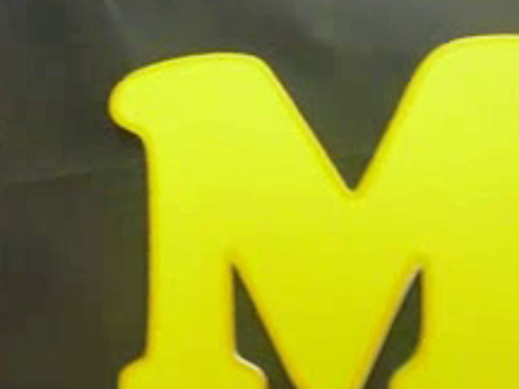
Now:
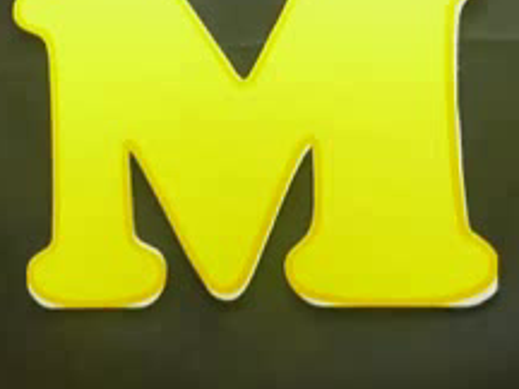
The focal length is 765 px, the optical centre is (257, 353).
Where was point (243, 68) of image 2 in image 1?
[352, 179]
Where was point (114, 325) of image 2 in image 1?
out of view
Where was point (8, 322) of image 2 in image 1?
out of view
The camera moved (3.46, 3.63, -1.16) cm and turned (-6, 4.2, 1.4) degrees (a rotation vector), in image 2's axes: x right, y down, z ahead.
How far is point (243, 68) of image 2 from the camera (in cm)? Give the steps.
In image 1: (352, 179)
Lens distortion: too large to triangulate
Depth by eye ~ 51.1 cm
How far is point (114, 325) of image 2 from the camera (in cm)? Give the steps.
In image 1: out of view, so can't triangulate
Depth by eye ~ 58.0 cm
